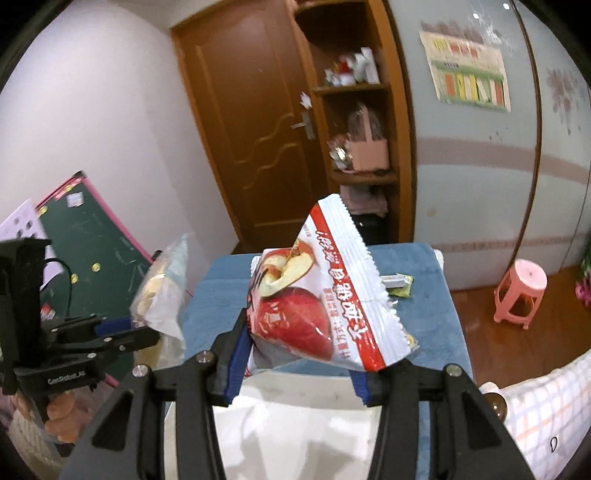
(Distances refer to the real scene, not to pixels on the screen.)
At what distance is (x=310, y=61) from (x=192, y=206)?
120.6cm

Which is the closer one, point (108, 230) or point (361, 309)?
point (361, 309)

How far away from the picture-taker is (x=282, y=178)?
1550 mm

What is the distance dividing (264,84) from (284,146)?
0.458 meters

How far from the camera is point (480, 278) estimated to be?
1.020m

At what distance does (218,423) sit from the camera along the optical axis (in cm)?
30.2

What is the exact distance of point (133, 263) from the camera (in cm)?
69.5

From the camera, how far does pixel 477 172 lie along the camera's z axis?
68.7 cm

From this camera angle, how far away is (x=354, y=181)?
0.925m

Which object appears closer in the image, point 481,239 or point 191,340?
point 191,340

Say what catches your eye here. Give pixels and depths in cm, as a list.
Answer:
- white container (306,417): 29.9 cm

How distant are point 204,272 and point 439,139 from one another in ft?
5.098

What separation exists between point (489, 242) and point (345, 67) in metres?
1.178

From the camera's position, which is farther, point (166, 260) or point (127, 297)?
point (127, 297)

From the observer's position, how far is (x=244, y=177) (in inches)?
62.60

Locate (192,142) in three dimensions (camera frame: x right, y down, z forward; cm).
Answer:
(-72.7, -78.6, 132.8)

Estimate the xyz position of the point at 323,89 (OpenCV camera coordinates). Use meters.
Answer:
(0.106, -0.639, 0.704)

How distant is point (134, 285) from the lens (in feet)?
2.205
